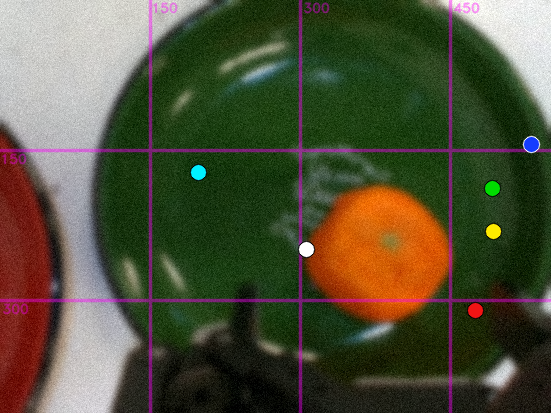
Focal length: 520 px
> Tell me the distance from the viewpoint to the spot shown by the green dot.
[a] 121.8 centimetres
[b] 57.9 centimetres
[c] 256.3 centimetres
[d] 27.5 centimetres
[d]
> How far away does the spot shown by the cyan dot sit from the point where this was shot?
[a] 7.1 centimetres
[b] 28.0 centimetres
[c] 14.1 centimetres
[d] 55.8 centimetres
[b]
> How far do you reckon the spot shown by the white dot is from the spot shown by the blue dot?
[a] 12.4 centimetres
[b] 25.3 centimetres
[a]
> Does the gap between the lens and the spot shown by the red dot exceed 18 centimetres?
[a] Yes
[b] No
[a]
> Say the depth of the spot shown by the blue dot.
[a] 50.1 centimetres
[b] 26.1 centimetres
[b]
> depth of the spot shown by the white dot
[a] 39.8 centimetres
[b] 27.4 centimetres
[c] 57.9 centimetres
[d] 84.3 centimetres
[b]
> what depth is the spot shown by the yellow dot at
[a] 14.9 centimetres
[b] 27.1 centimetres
[b]
